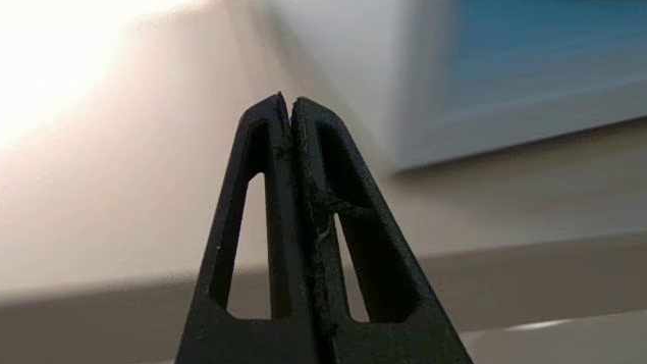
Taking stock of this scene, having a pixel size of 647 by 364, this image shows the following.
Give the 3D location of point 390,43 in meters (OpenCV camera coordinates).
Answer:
(0.041, -0.090, 0.436)

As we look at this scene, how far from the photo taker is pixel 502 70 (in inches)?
20.61

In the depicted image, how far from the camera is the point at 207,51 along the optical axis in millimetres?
651

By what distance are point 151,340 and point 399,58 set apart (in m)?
0.249

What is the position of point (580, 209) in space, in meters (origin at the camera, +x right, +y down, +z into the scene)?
(0.173, 0.018, 0.485)

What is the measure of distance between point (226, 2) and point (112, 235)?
36.9 centimetres

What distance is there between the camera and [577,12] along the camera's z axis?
0.602 meters

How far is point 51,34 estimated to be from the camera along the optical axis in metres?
0.676

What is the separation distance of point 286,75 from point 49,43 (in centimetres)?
26.1

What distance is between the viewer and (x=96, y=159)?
507 millimetres

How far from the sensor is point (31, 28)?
2.261ft

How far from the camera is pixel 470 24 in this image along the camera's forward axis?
22.84 inches

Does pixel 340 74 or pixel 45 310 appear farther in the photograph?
pixel 340 74

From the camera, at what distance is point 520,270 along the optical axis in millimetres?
472

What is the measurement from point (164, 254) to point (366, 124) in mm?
179

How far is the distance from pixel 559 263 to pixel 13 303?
36.1 centimetres

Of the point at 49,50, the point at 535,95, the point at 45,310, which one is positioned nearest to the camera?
the point at 45,310

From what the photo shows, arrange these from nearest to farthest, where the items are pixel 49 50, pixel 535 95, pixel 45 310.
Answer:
pixel 45 310
pixel 535 95
pixel 49 50

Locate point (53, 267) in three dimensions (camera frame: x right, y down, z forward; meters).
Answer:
(-0.176, 0.056, 0.415)

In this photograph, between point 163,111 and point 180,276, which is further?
point 163,111

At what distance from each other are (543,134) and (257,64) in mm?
257

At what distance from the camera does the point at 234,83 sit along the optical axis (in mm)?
604

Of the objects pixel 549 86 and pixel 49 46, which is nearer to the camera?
pixel 549 86
